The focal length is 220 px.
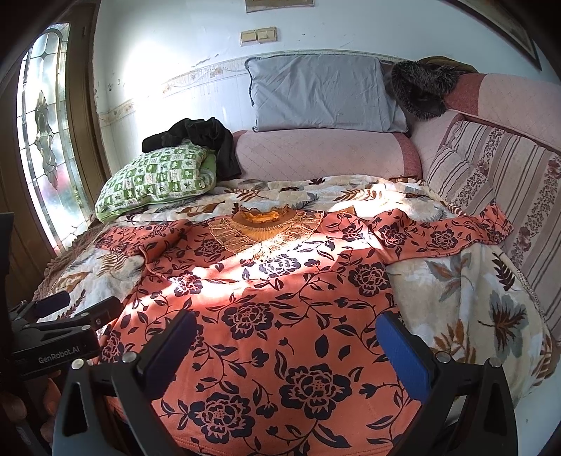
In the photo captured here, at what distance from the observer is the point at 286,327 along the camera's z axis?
0.28 metres

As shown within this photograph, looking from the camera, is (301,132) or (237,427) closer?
(237,427)

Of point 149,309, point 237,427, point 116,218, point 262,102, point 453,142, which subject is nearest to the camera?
point 237,427

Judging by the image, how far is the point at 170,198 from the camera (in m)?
0.65

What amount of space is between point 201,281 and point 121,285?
0.20 m

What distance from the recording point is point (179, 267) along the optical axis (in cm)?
38.6

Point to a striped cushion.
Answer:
(491, 175)

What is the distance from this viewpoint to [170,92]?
785 millimetres

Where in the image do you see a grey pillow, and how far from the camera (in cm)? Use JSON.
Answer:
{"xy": [323, 95], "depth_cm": 68.7}

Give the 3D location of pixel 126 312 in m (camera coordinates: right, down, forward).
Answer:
(-0.284, 0.117, 0.297)

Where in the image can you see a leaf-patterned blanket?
(473,298)

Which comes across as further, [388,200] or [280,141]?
[280,141]

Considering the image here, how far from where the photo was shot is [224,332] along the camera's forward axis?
275 millimetres

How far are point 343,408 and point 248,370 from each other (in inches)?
4.73

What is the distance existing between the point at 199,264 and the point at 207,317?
0.480ft

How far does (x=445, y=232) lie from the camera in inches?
16.05

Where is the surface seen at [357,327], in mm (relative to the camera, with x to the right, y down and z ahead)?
(100, 109, 268)

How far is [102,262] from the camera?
0.44m

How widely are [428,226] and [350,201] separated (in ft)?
0.76

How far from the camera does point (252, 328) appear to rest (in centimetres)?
28.0
